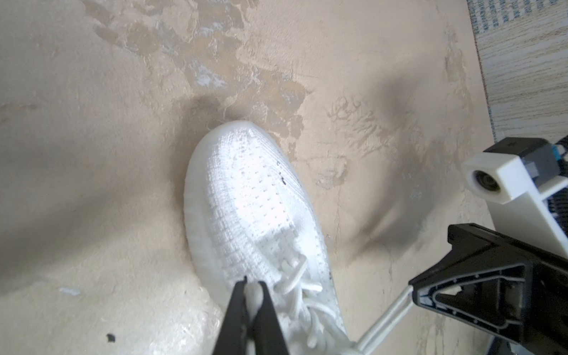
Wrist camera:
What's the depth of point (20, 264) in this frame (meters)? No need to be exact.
Close to 0.10 meters.
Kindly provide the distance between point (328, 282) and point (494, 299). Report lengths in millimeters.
Looks like 147 millimeters.
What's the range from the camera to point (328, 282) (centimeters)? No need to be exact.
Roughly 17 centimeters from the viewpoint.
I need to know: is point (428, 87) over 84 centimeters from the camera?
no
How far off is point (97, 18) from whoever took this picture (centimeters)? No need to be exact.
12 centimeters or so.
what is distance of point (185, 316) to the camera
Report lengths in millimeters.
The camera is 148 millimeters from point (185, 316).
